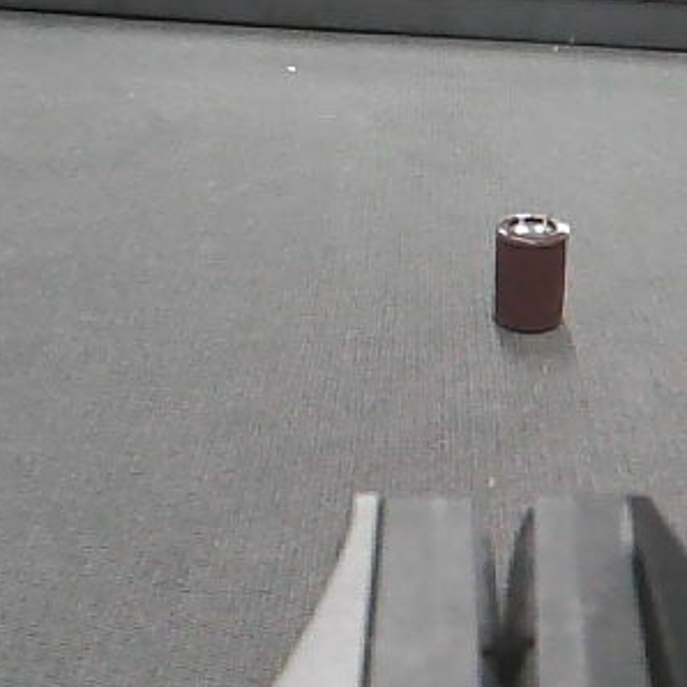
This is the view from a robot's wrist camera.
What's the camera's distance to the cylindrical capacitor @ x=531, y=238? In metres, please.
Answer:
0.459 m
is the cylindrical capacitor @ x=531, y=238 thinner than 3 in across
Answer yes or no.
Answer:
yes
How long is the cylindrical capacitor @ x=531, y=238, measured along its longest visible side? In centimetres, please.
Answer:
4.8 cm
